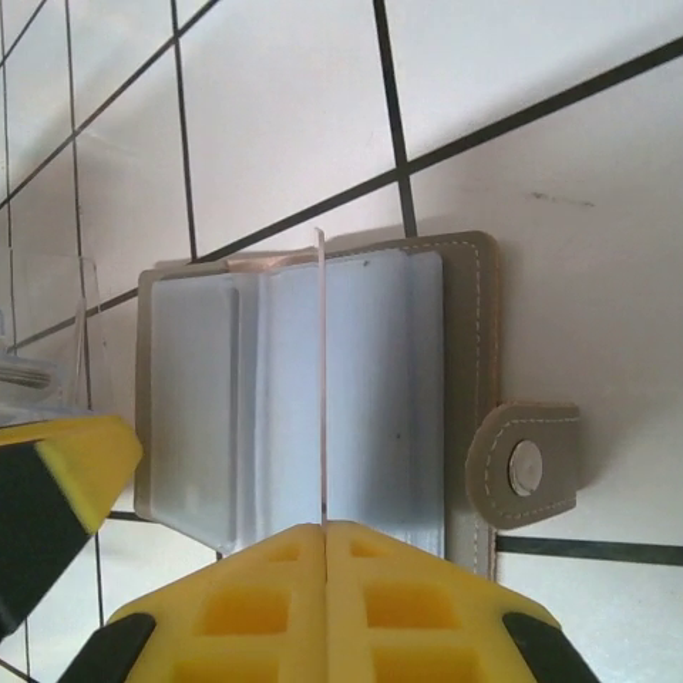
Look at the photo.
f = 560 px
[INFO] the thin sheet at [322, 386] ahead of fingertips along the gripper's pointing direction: 3 inches
